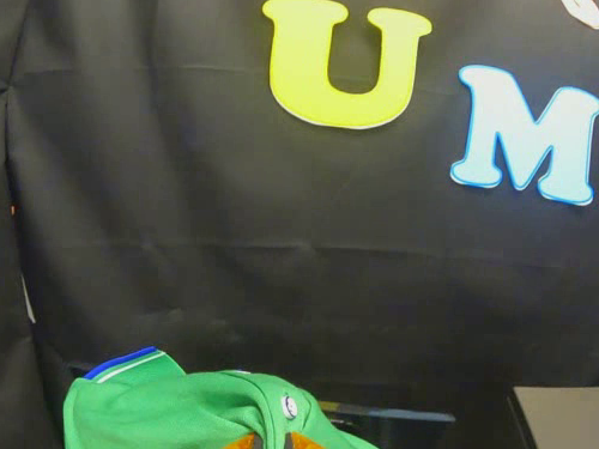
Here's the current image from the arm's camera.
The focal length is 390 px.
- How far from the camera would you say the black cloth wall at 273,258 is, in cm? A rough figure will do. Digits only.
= 77
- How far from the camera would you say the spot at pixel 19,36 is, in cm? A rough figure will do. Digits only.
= 48
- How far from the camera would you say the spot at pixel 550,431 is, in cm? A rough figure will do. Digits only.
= 26
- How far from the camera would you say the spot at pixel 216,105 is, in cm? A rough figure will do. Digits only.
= 67
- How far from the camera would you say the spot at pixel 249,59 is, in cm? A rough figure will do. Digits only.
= 66
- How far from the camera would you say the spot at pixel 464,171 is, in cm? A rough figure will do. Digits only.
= 76
